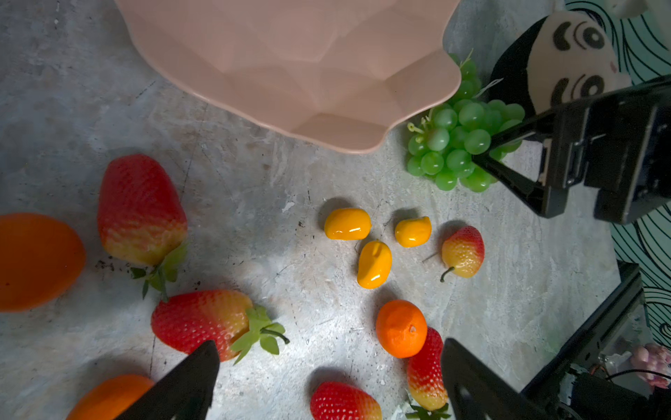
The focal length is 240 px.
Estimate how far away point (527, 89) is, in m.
0.252
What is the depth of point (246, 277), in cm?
17.0
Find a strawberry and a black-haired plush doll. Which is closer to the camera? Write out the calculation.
Strawberry: at (339, 401), depth ~ 17.3 cm
Black-haired plush doll: at (557, 66), depth ~ 23.1 cm
Compare the depths: 17.3 < 23.1
Answer: strawberry
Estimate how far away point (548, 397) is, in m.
0.295
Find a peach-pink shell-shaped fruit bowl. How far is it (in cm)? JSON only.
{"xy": [327, 70], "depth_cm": 19.3}
